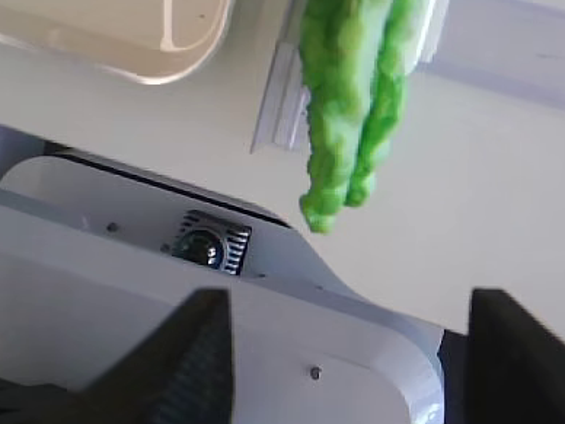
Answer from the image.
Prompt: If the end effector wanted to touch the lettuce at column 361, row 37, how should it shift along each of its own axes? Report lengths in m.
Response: 0.003 m to the right, then 0.043 m up, then 0.046 m forward.

